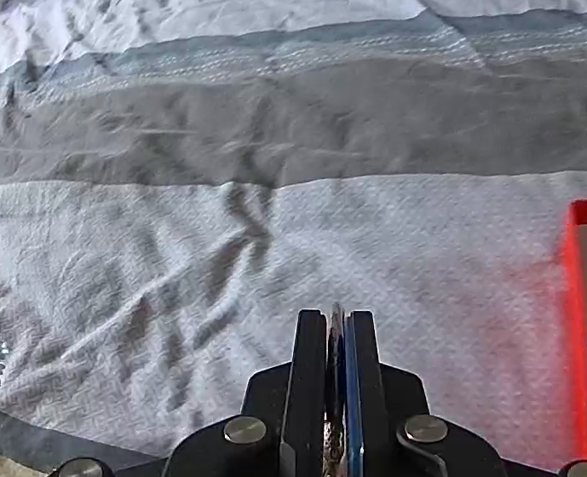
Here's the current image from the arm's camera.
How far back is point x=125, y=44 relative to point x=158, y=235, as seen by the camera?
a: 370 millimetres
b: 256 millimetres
b

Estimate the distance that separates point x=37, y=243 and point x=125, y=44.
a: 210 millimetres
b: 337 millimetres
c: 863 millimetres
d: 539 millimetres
b

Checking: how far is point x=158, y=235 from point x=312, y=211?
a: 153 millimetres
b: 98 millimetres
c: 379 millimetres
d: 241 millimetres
b

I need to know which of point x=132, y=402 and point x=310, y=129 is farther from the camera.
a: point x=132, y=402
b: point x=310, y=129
b

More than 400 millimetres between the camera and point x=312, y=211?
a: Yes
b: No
b

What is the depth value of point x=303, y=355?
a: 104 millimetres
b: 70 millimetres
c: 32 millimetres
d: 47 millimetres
a

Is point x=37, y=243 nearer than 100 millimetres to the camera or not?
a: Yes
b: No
b

